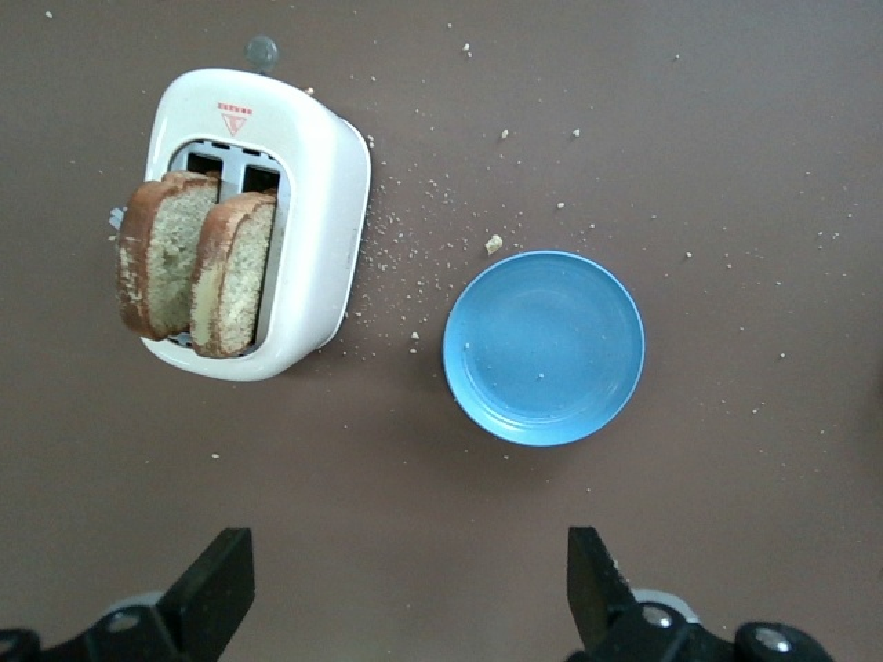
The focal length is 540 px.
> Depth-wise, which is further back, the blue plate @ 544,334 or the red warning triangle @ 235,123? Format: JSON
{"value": "blue plate"}
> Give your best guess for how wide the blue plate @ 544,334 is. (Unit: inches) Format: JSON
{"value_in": 7.7}
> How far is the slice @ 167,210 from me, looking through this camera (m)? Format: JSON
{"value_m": 0.322}
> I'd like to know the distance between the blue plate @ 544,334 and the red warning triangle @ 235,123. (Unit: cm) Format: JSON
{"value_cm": 33.2}
